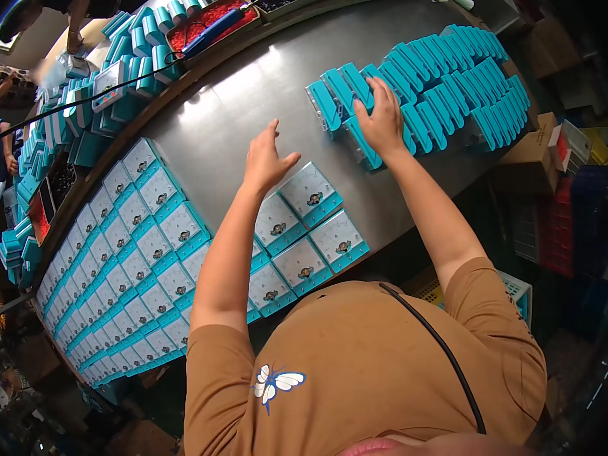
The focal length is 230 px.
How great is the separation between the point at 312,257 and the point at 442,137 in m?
0.411

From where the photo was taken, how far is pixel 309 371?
0.207 meters

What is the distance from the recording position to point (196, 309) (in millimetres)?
288

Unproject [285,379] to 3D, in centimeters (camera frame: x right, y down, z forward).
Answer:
(-1.7, 15.4, 20.3)

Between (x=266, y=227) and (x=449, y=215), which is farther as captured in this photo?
(x=266, y=227)

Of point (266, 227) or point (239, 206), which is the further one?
point (266, 227)

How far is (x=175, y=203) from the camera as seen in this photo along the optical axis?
51.7 centimetres

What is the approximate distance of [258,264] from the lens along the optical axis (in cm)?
53.2

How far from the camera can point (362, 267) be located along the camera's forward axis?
60.0 cm

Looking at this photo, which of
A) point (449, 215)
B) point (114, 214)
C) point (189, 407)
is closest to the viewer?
point (189, 407)

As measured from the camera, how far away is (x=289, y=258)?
528 millimetres

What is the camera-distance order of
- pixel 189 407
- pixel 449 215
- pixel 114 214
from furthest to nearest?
pixel 114 214 > pixel 449 215 > pixel 189 407

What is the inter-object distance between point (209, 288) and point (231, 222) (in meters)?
0.103

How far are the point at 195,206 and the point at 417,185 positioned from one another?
0.491 meters

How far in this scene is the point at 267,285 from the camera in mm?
534

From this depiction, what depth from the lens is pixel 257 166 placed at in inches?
14.72

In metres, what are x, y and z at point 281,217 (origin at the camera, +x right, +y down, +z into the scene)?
(-0.049, -0.024, 0.517)

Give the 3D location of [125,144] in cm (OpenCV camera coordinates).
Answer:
(-50.6, -24.5, 49.2)

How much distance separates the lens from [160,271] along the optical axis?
536mm

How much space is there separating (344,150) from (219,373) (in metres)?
0.526

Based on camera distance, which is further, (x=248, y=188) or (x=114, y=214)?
(x=114, y=214)

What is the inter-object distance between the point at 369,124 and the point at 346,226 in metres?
0.241

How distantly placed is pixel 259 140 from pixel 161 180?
305 mm
